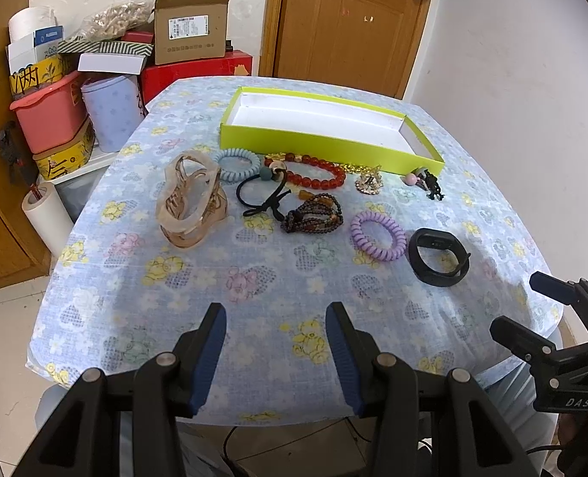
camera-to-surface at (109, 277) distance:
15.6 cm
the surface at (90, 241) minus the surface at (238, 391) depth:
4.5 cm
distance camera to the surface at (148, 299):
15.3 cm
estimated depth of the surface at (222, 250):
18.9 cm
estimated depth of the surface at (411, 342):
16.2 cm
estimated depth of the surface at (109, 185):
21.6 cm
